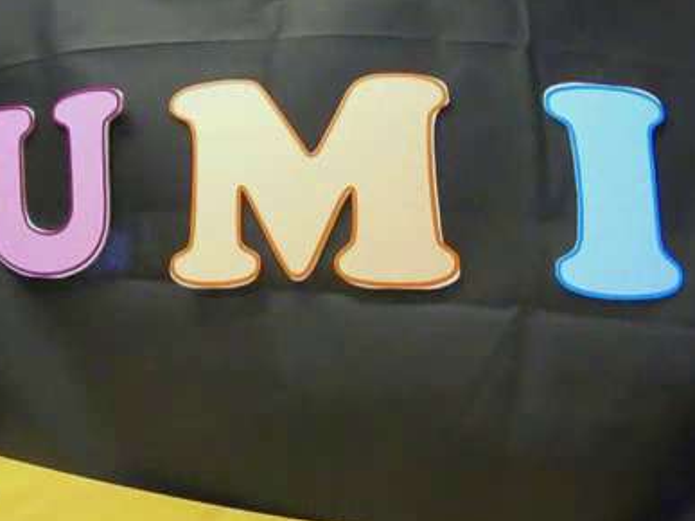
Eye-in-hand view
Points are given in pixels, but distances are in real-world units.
dist the point at (570, 99) to the point at (521, 115) ... 70 millimetres
the point at (654, 184) or the point at (33, 322) farther away ... the point at (33, 322)
range to the point at (521, 115) ... 669 millimetres
Distance (the point at (33, 322), the point at (166, 299)) ... 227 millimetres
depth of the point at (374, 441) ... 693 millimetres
the point at (166, 299) depth value ... 733 millimetres
depth reading for the point at (559, 270) ... 658 millimetres
